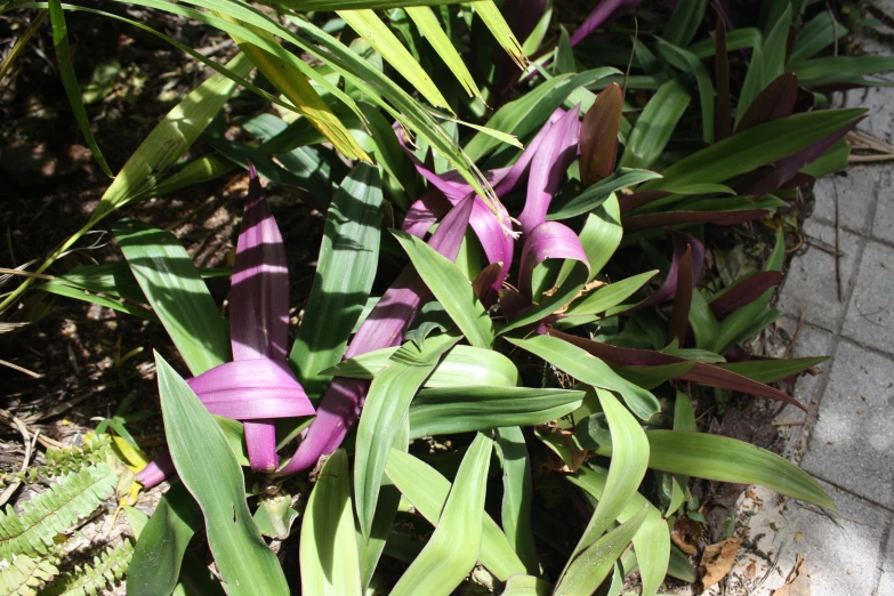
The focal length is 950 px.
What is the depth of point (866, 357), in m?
1.050
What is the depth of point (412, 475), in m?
0.771
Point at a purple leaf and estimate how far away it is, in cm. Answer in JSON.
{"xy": [371, 339], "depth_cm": 82.3}
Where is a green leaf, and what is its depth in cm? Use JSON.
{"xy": [217, 490], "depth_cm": 72.2}
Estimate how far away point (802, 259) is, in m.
1.105
